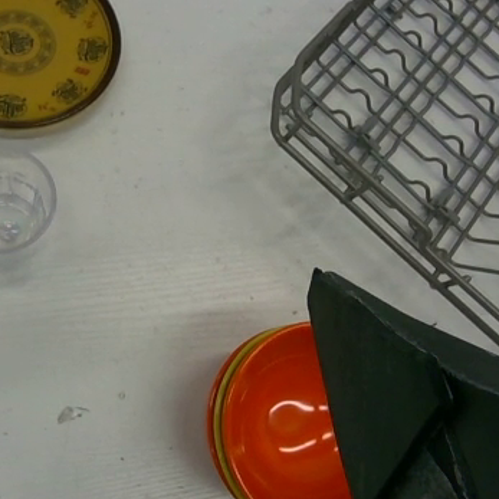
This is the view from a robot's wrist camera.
Prompt: How far left/right must the TCP travel to sit in line with the orange bowl at x=284, y=463?
Response: 0.072 meters to the right.

Prompt: How far left/right must the TCP travel to sit in line with the yellow patterned plate at x=6, y=32?
Response: 0.108 meters to the left.

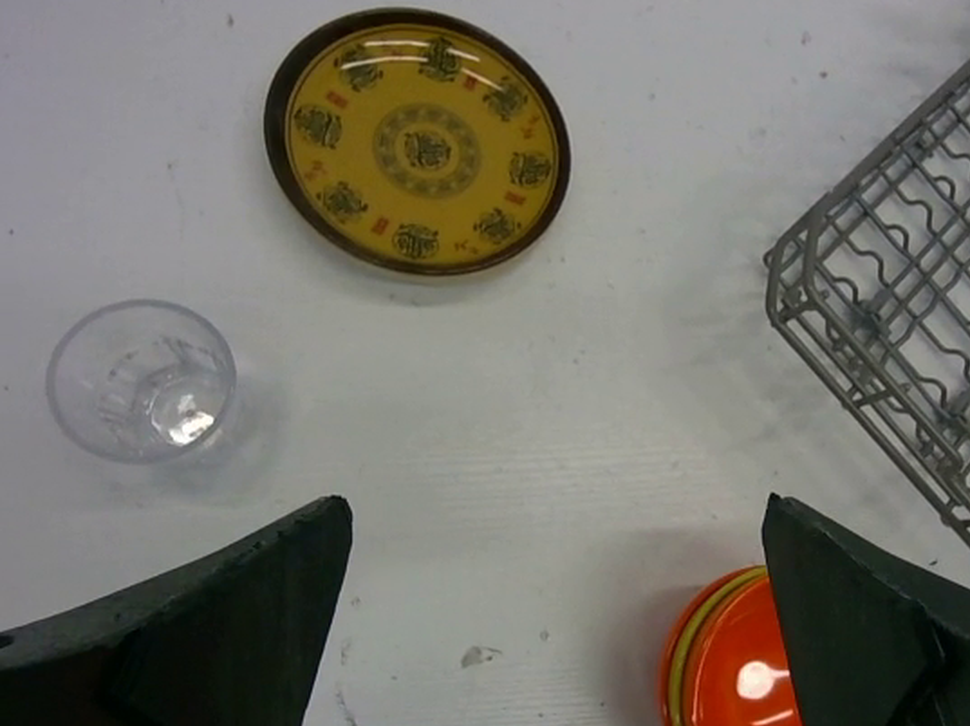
Prompt: How far left/right must the TCP travel to sit in line with the plate at x=419, y=145?
Response: 0.078 meters to the left.

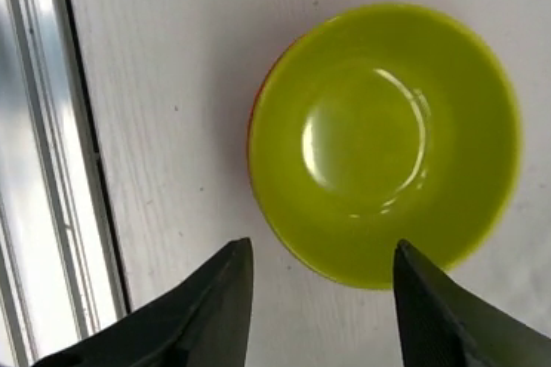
Prompt: How far left/right must the TCP travel to sit in line with the glossy yellow-green bowl at x=382, y=141?
Response: 0.029 meters to the right.

